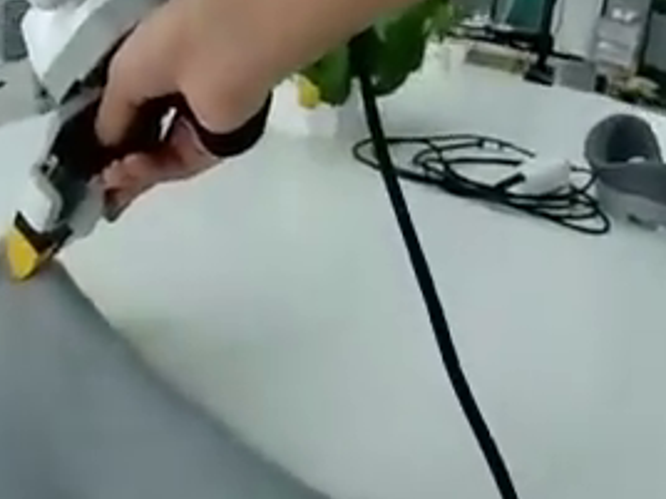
Operator: Let me check the distance from the surface at column 426, row 443 to the surface at column 632, row 237. [cm]
Robot: 36.9 centimeters
Operator: How far away does the surface at column 93, row 291 sit from the point where this was shot, in cm?
Robot: 35.7 centimeters
Operator: distance from camera to the surface at column 654, row 145, in cm?
Robot: 56.0 centimeters
Operator: the depth at the surface at column 629, row 177, in cm?
Robot: 48.3 centimeters
Operator: Work out how far the surface at column 632, row 237 is from the camera's viewpoint. [cm]
Robot: 47.5 centimeters
Operator: I want to know how far the surface at column 93, row 291 is from the surface at column 95, row 279. [cm]
Robot: 1.9 centimeters
Operator: How far away does the surface at column 95, row 279 sit from the point where this was shot, in cm?
Robot: 37.3 centimeters
Operator: Can you tell me whether the surface at column 426, row 443 or the surface at column 11, row 120 is closer to the camera?
Robot: the surface at column 426, row 443
